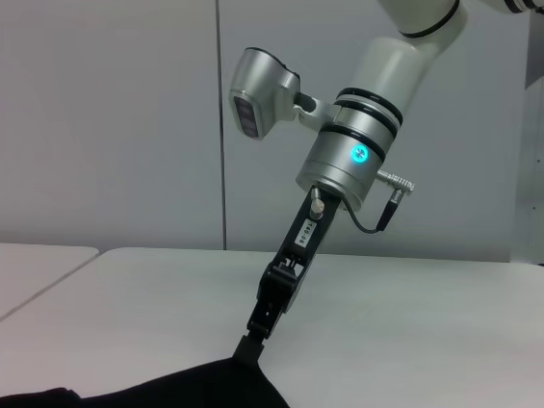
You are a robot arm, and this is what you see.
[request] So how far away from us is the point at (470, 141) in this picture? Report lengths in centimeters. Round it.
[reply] About 74 cm
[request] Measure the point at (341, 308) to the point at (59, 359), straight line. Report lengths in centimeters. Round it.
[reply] About 27 cm
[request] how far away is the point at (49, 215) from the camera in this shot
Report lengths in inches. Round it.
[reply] About 33 in
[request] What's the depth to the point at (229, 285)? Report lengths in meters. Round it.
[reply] About 0.67 m
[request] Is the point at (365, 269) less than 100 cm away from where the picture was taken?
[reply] Yes
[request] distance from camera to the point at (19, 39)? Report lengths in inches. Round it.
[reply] About 31 in
